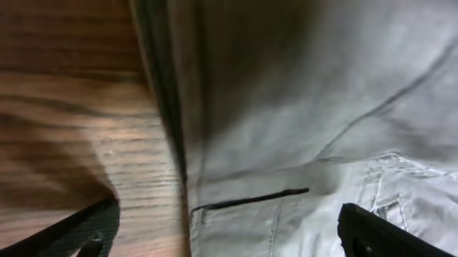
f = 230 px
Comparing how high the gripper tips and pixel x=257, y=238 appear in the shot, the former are higher.
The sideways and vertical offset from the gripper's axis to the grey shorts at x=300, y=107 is 1.3 in to the right and 1.4 in up.
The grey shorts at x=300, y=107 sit 2.1 in from the gripper's fingertips.
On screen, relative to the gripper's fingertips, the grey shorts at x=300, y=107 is higher.
